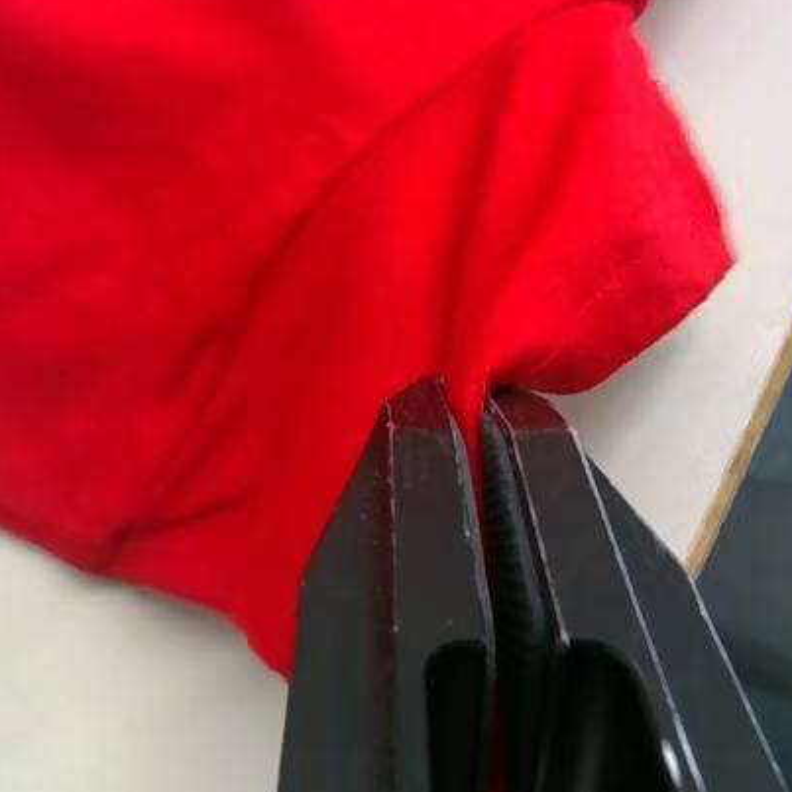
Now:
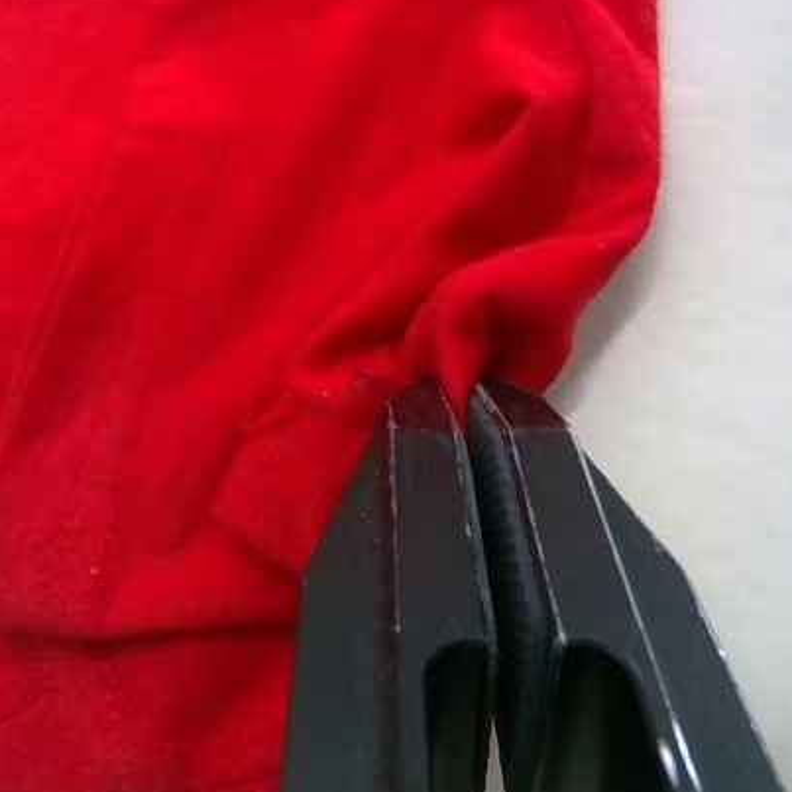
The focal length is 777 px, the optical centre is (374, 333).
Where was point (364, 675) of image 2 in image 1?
on the gripper
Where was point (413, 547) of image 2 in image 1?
on the gripper
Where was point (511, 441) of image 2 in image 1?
on the gripper
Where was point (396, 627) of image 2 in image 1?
on the gripper
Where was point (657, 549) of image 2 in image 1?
on the gripper
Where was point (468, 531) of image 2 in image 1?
on the gripper
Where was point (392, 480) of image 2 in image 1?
on the gripper
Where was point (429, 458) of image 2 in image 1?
on the gripper
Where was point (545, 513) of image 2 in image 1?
on the gripper
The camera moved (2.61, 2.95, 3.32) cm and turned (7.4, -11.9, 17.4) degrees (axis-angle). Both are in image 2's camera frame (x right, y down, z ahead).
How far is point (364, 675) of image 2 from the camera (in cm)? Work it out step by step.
Match in image 1: it moves with the camera, so can't triangulate
Depth ≈ 5.6 cm
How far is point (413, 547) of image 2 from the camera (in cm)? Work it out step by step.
Match in image 1: it moves with the camera, so can't triangulate
Depth ≈ 6.4 cm
